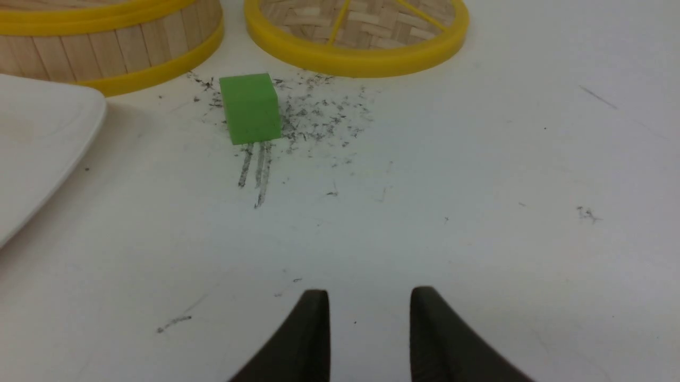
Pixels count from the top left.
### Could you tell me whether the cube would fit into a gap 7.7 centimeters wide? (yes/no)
yes

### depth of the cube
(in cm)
32.6 centimeters

